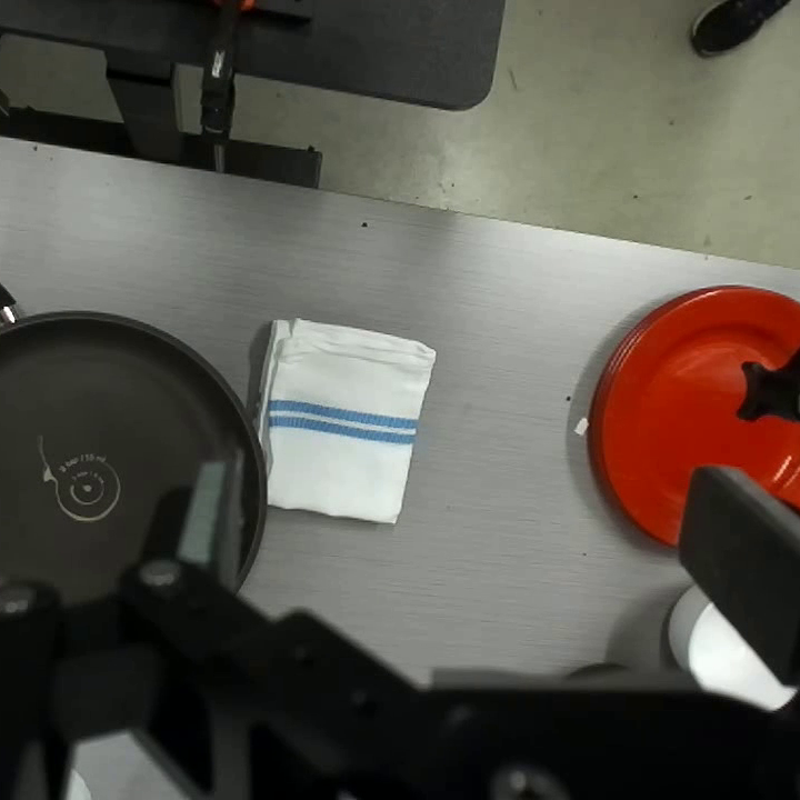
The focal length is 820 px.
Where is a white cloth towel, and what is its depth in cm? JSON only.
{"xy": [345, 373], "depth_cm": 71.2}
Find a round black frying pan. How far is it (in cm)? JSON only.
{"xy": [68, 418], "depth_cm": 69.5}
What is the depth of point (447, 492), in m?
0.757
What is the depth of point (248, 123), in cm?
154.4
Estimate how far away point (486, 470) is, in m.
0.759
